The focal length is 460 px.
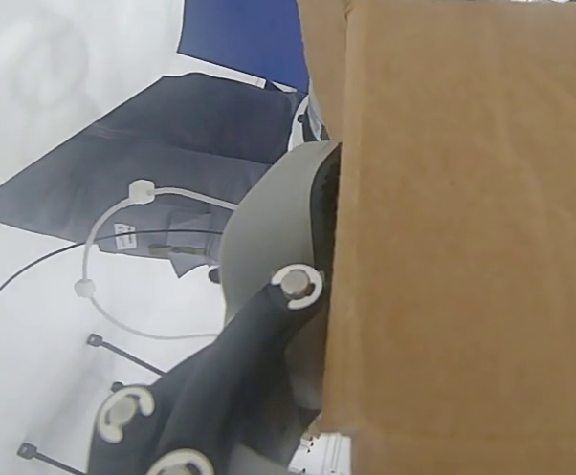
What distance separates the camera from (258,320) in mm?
82

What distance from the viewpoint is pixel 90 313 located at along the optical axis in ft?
7.204

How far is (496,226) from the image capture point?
7.1 centimetres

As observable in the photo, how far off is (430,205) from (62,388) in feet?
7.795

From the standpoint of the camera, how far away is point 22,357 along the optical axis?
181.8 centimetres

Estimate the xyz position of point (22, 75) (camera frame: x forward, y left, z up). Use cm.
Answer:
(30.3, 16.9, 10.4)

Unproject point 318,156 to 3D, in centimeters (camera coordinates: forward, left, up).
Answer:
(10.6, -0.7, 1.9)

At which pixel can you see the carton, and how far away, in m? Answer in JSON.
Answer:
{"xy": [573, 275], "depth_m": 0.066}

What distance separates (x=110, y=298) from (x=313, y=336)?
2.408 m

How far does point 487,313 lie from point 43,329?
6.795ft

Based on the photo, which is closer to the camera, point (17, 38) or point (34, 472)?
point (17, 38)

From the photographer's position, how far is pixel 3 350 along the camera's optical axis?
169.4cm

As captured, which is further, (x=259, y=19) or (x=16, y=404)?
(x=16, y=404)

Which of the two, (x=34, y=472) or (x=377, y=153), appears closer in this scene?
(x=377, y=153)

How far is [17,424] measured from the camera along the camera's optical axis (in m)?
1.905

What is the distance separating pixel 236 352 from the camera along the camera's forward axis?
0.080 meters

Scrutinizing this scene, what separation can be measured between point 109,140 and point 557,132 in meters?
0.850

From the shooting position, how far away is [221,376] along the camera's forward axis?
0.077m
